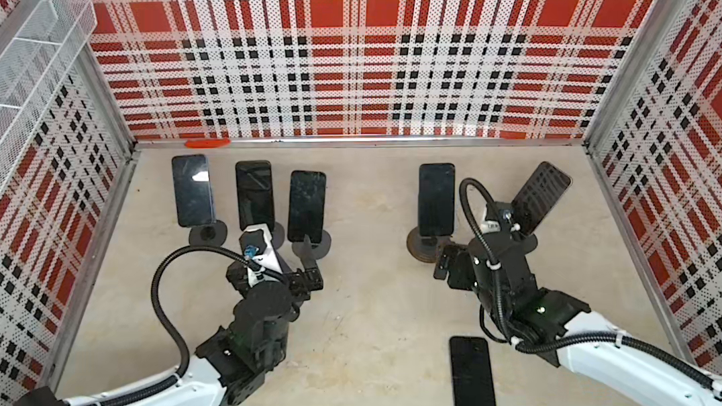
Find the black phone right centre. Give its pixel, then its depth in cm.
(429, 176), 93.8 cm
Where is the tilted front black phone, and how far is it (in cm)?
(474, 392), 84.3 cm
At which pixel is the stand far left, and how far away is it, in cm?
(204, 237), 105.2 cm
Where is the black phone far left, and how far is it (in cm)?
(186, 168), 99.4 cm
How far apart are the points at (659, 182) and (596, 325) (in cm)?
62.0
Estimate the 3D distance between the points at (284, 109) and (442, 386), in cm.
73.0
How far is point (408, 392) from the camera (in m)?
0.856
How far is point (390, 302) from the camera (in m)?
0.964
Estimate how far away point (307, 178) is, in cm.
96.2
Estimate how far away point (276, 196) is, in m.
0.983
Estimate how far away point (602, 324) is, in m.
0.562
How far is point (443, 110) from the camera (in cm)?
123.4
